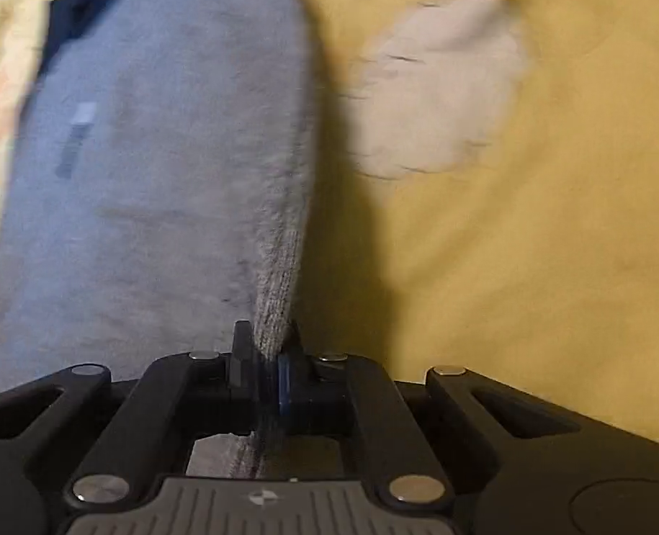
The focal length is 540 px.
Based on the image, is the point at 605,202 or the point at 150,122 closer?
the point at 605,202

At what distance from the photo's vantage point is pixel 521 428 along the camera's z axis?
0.081m

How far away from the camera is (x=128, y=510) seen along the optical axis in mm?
54

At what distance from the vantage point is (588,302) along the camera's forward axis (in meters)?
0.119

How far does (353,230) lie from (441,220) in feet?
0.105

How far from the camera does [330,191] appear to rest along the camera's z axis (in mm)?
181

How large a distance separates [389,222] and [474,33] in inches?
2.56

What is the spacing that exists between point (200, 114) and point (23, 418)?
0.197 meters

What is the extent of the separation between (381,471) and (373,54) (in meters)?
0.153

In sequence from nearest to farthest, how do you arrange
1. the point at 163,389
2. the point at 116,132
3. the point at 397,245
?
the point at 163,389, the point at 397,245, the point at 116,132

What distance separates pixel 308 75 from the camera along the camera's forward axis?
193mm

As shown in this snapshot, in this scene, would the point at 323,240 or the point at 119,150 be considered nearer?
the point at 323,240

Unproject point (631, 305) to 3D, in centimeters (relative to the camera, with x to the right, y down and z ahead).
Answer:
(7.1, 1.0, 11.2)

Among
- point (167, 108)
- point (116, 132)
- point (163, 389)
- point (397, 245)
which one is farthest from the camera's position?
point (116, 132)

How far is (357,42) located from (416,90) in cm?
3.8

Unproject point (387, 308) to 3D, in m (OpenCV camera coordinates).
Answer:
(0.017, 0.012, 0.157)

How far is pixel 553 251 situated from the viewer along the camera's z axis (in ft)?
0.416

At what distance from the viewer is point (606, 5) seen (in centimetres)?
12.5

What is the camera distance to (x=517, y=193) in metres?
0.136

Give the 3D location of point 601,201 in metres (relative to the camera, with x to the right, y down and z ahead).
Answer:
(0.068, -0.014, 0.121)

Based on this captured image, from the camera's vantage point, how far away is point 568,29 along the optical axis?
0.132 metres

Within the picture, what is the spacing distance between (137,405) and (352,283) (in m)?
0.098
